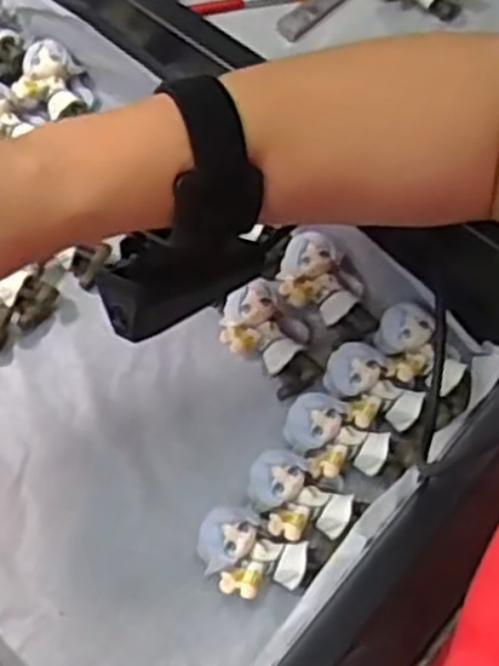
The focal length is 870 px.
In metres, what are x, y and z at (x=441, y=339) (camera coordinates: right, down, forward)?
(0.096, 0.004, 0.436)

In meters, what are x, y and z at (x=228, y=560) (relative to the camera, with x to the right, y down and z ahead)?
(-0.009, 0.101, 0.386)

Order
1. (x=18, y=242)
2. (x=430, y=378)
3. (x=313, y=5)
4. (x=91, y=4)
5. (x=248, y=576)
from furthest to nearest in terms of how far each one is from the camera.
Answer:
1. (x=313, y=5)
2. (x=91, y=4)
3. (x=430, y=378)
4. (x=248, y=576)
5. (x=18, y=242)

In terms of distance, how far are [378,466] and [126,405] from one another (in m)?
0.130

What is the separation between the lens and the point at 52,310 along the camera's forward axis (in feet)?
1.524

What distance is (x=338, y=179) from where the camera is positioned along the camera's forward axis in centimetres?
34.5

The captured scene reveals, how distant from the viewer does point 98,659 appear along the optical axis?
38.7 centimetres

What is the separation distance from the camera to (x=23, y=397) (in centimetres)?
44.4

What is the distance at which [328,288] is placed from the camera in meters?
0.443

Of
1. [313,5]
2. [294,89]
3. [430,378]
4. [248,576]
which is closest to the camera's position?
[294,89]

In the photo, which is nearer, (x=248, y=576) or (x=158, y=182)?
(x=158, y=182)

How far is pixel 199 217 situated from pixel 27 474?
169mm

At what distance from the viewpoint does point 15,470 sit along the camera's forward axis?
0.424m

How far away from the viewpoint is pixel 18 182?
0.971ft

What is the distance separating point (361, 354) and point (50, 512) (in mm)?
168

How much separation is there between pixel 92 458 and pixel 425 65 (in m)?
0.236

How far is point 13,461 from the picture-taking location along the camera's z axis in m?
0.426

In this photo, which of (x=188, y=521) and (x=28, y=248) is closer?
(x=28, y=248)

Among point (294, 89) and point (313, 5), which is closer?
point (294, 89)

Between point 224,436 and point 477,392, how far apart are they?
0.126 m

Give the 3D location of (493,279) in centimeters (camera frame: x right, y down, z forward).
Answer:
(12.2, -2.7, 43.7)

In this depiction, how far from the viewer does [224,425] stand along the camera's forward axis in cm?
43.5

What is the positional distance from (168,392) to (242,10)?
253mm
